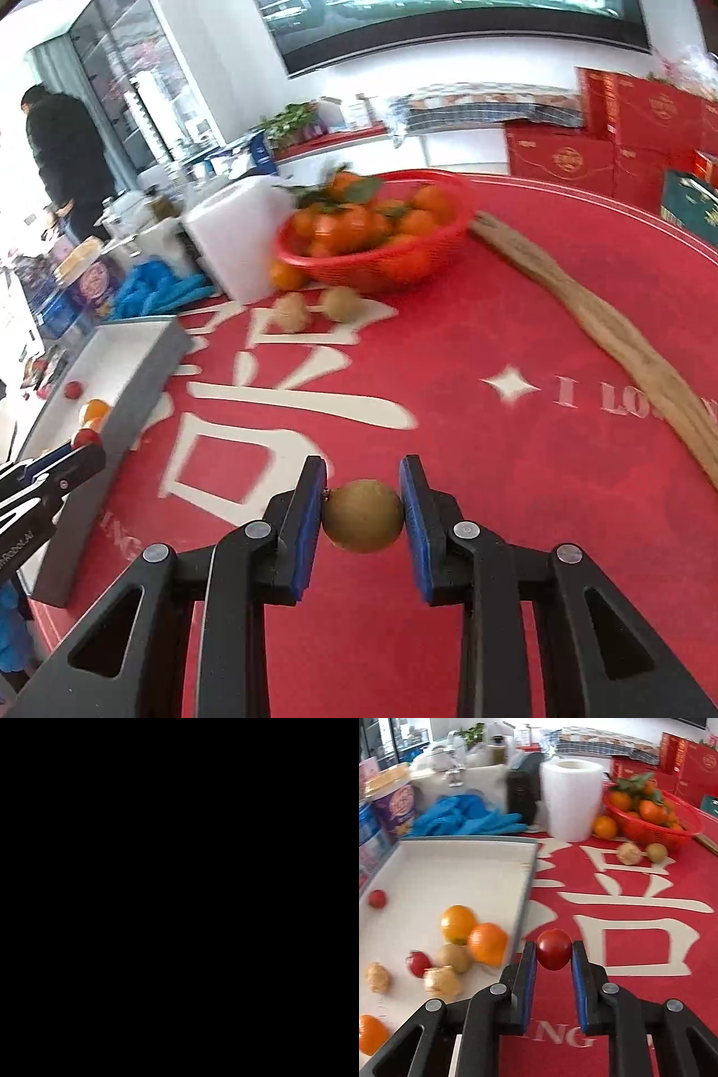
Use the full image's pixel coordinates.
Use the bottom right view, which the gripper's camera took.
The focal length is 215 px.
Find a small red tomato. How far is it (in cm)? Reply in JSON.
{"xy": [553, 950], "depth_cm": 10.8}
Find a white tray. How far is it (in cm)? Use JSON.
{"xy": [475, 855], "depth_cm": 24.7}
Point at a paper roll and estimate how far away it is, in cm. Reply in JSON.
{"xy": [571, 799], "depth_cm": 24.1}
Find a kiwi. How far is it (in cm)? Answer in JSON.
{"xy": [657, 852], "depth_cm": 24.0}
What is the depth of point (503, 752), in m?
0.236
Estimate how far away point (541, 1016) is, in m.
0.140
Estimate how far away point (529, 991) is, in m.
0.079
